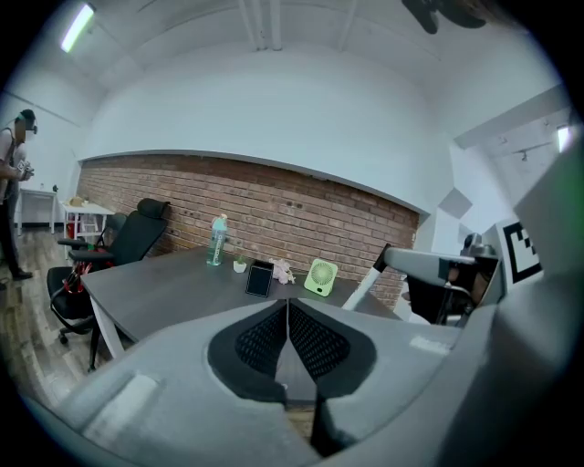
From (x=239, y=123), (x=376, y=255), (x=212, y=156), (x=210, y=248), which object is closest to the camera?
(x=210, y=248)

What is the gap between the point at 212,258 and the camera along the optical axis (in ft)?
2.21

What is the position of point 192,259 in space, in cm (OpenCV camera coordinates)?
(-54.2, 15.3, 66.1)

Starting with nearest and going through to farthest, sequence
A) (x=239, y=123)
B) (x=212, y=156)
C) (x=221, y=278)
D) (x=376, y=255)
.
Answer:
(x=221, y=278) < (x=239, y=123) < (x=212, y=156) < (x=376, y=255)

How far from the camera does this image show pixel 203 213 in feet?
3.16

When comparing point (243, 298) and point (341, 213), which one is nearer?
point (243, 298)

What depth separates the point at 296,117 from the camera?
31.83 inches

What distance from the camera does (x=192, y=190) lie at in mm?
955

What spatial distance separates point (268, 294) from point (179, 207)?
3.422ft

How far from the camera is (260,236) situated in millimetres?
975

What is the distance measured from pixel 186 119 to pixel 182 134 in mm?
154

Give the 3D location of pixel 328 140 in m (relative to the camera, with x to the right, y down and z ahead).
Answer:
(0.258, -0.628, 0.819)

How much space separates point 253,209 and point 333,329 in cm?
97.6

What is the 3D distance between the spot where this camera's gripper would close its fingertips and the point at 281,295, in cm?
50.0

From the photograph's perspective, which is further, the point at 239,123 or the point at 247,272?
the point at 239,123

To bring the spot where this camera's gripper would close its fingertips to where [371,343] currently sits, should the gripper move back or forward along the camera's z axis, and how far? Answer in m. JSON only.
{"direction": "back", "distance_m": 0.062}

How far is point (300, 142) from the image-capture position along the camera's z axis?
81.8cm

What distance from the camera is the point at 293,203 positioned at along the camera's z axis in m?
0.97

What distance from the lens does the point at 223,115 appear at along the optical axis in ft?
2.61

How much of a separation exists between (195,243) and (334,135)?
4.307 ft

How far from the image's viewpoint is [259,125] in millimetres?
807

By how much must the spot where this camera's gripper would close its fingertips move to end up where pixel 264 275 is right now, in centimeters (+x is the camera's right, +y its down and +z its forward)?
(-11.1, 11.6, 39.9)

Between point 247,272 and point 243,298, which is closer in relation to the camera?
point 243,298

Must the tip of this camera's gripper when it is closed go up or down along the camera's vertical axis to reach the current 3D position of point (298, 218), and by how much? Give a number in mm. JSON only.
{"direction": "up", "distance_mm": 150}

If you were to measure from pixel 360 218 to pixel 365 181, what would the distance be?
0.29 meters

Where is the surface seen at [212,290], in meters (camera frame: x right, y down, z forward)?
(-0.295, 0.220, 0.451)

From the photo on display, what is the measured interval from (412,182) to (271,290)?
1.26 meters
